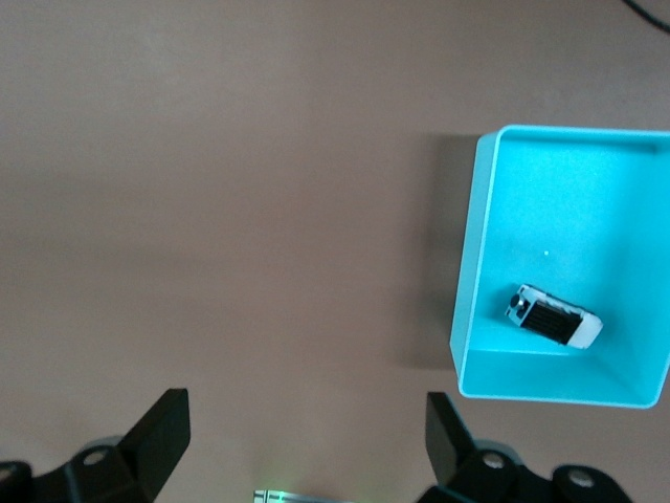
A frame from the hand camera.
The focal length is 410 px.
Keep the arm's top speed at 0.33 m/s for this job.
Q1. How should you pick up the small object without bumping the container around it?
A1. Come straight down from above and grip it gently across its narrow sides.

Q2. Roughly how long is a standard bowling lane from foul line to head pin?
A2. About 18 metres (60 feet).

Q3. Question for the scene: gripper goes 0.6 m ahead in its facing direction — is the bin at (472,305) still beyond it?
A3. no

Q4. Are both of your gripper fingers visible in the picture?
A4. Yes, both are visible.

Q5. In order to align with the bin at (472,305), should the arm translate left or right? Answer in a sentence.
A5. Relative to my fingers, the bin at (472,305) is on my right.

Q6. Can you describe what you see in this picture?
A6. A bright blue plastic bin with a small white and black object inside sits on a plain brownish surface, with two black gripper fingers at the bottom edge.

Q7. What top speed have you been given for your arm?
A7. My arm's top speed is set to 0.33 m/s.

